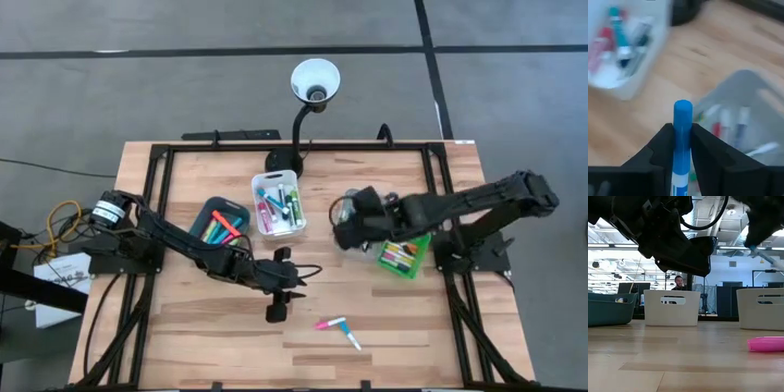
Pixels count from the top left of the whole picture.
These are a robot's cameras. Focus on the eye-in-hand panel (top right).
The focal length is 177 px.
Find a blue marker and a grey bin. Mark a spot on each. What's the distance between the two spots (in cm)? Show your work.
Blue marker: pixel (681, 122), depth ~ 9.5 cm
Grey bin: pixel (762, 128), depth ~ 28.3 cm
Gap in the image plane ~ 15.2 cm
Depth gap = 28.3 - 9.5 = 18.8 cm
Total distance = sqrt(gap in the image plane**2 + depth gap**2) = sqrt(15.2**2 + 18.8**2) = 24.2 cm
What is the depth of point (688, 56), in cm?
34.2
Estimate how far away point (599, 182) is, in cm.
3.6
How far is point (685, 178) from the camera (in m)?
0.11
